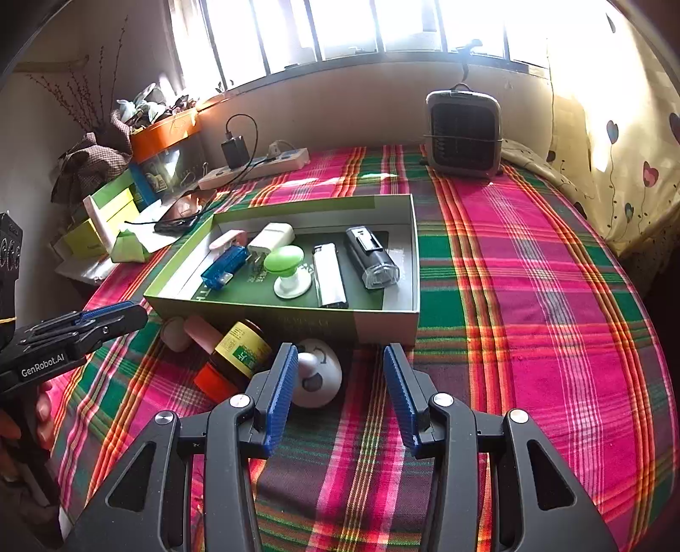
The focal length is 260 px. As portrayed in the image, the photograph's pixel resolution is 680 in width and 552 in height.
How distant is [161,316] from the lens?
0.218 m

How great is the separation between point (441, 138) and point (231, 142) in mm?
414

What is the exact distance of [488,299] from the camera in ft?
0.587

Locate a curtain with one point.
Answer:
[616,148]

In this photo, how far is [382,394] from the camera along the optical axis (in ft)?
0.481

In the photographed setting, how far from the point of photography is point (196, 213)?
397mm

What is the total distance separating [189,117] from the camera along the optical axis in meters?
0.522

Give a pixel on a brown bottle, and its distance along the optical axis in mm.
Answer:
(239,352), 151 mm

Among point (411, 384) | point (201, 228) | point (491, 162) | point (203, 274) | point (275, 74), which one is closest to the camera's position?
point (411, 384)

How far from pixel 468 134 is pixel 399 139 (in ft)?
0.824

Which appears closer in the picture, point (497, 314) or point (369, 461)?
point (369, 461)

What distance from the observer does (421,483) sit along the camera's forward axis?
10.3 centimetres

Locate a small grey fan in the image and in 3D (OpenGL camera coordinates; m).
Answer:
(463, 131), at (0.178, 0.219, -0.295)

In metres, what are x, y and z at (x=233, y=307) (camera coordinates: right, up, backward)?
(-0.073, -0.016, -0.172)

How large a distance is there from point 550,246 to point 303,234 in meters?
0.275

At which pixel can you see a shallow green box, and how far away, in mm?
(293, 316), 165 mm

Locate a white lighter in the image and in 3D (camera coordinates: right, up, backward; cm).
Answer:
[329,276], at (-0.7, 0.7, -21.1)

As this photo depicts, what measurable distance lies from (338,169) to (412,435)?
443 millimetres

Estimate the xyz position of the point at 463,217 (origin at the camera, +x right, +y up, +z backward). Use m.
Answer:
(0.142, 0.077, -0.265)

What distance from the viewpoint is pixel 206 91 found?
0.532 metres

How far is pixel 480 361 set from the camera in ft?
0.480

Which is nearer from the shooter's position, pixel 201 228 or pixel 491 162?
pixel 201 228
